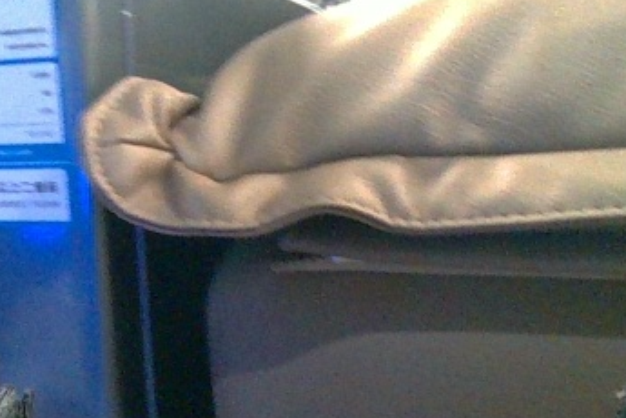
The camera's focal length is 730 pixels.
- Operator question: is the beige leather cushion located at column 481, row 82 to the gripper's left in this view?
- no
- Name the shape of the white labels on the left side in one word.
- Rectangular
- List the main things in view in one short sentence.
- A tan leather-like item with a stitched edge, a dark grey surface below it and a bright blue panel with white labels are in view.
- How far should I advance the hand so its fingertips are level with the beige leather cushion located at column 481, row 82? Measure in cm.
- 15.2 cm
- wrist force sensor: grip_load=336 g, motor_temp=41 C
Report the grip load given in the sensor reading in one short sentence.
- The grip load is 336 g.
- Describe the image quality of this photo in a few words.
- Grainy and slightly blurry
